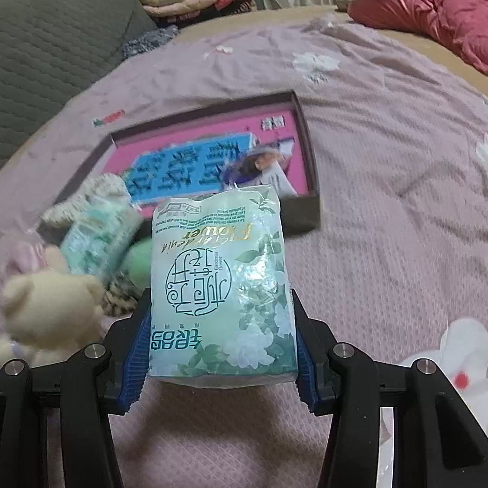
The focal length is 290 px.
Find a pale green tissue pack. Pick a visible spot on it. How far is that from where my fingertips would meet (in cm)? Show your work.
Where the fingertips would meet: pixel (224, 300), depth ≈ 12.9 cm
Pale green tissue pack: pixel (222, 289), depth ≈ 9.6 cm
Ahead = object depth - fingertip depth = 9.6 - 12.9 = -3.3 cm
Right of the fingertips ≈ -0.1 cm
Down from the fingertips ≈ -1.3 cm
Distance = √(ahead² + right² + down²) = √((-3.3)² + (-0.1)² + (-1.3)²) = 3.5 cm
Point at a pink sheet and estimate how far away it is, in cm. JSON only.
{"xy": [413, 228], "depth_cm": 19.7}
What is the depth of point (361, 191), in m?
0.237
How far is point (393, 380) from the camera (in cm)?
6.5
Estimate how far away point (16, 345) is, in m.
0.106
